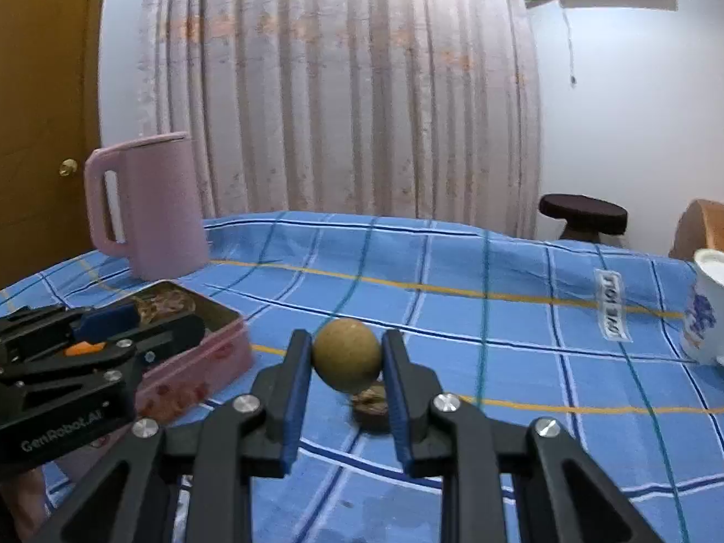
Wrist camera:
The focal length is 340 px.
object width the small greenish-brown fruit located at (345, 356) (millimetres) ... 23
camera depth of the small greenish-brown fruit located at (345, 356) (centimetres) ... 10.6
